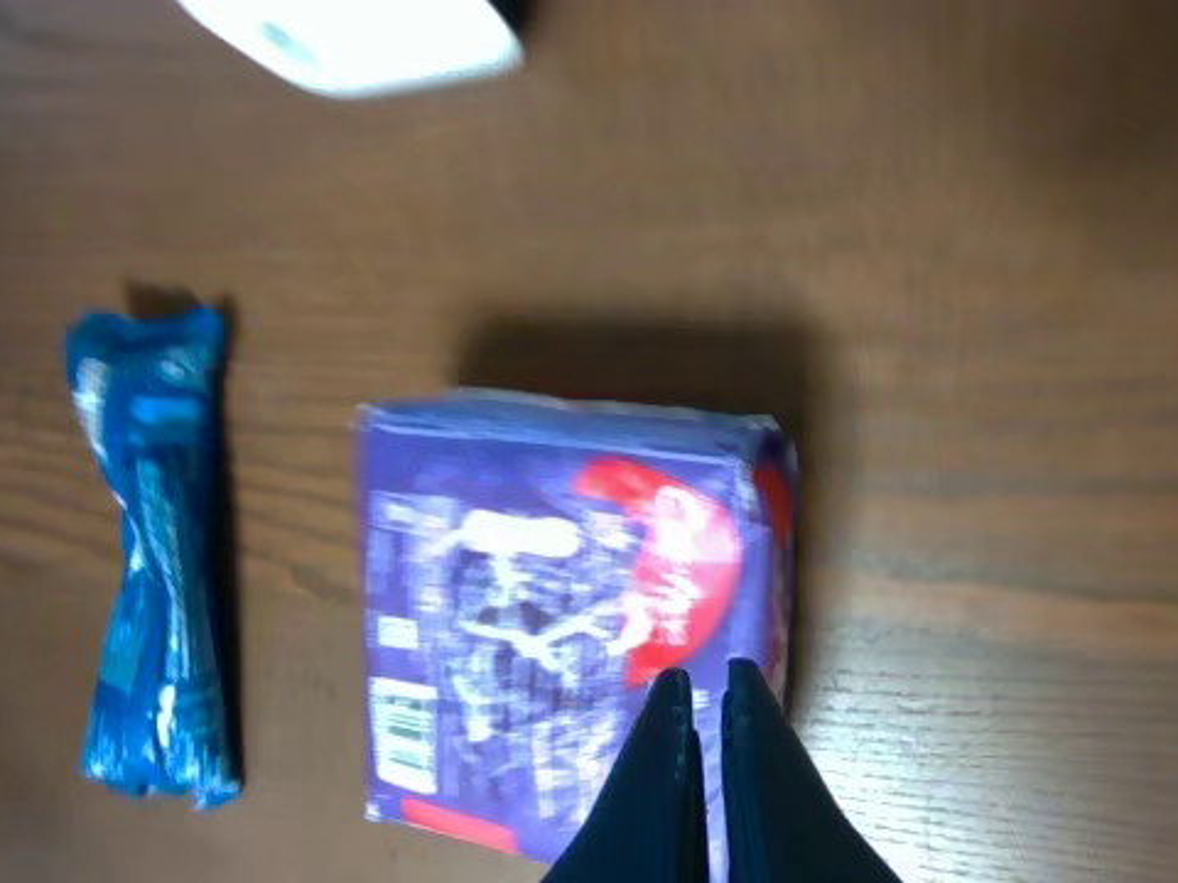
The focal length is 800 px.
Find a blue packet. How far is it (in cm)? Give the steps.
Location: (141, 364)
Opposite edges: (143, 322), (161, 792)
Size in the image = √((161 - 143)² + (792 - 322)²) = 470 px
Actual size ≈ 18.1 cm
Depth = focal length · actual size / size in the image = 800 · 18.1 / 470 = 30.8 cm
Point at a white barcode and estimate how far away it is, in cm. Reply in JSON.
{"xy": [403, 710], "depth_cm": 22.4}
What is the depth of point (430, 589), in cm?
21.6
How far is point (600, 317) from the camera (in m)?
0.253
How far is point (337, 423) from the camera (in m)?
0.290
